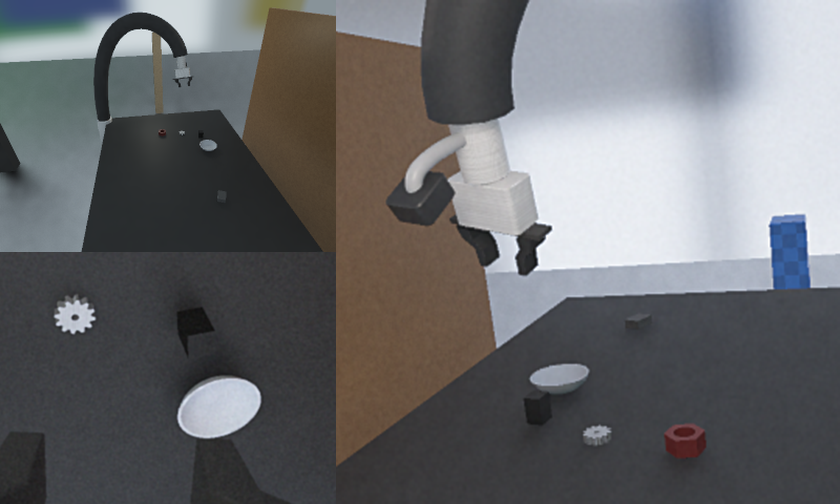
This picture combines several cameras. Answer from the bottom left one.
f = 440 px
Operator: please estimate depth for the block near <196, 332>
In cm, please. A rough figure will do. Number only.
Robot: 36
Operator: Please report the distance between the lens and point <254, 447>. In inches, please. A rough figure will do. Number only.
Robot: 22
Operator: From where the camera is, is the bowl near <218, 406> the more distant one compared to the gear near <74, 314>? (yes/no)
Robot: Yes
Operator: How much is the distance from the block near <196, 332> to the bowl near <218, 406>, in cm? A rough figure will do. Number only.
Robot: 14
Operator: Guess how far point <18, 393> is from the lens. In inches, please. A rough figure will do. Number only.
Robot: 16
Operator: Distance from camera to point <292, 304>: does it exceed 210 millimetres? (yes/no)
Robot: Yes
